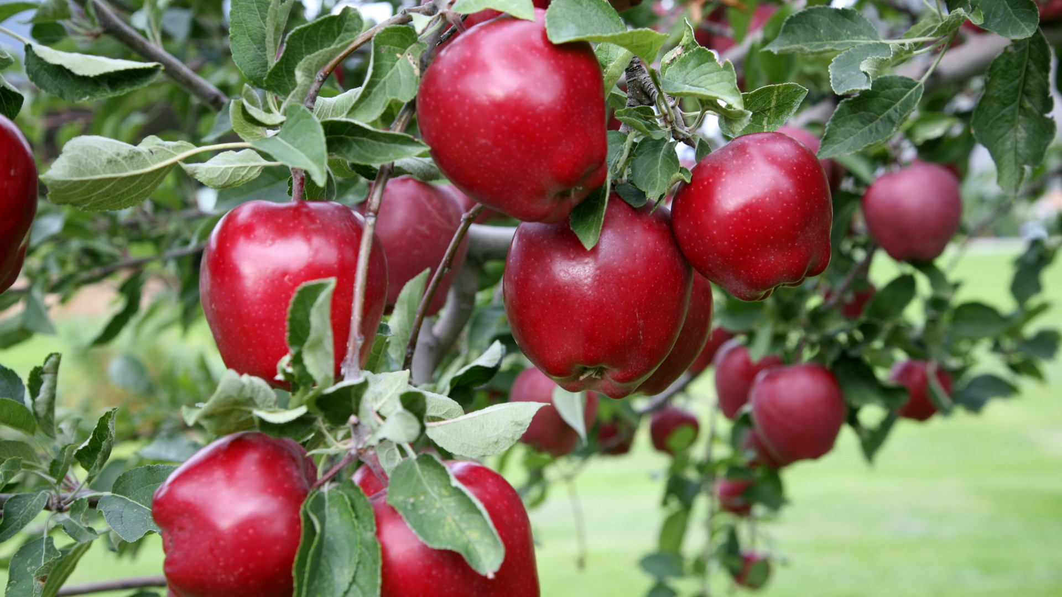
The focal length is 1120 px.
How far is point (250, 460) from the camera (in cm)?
42.0
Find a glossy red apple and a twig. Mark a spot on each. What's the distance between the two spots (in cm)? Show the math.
Glossy red apple: at (516, 119), depth ≈ 42.2 cm
Twig: at (438, 281), depth ≈ 50.5 cm
Difference across the image ≈ 7.0 cm
Depth difference = 50.5 - 42.2 = 8.3 cm
Distance = √(difference across the image² + depth difference²) = √(7.0² + 8.3²) = 10.9 cm
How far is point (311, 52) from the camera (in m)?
0.427
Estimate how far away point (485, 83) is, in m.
0.417
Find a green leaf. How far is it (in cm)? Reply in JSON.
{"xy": [1018, 110], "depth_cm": 60.0}
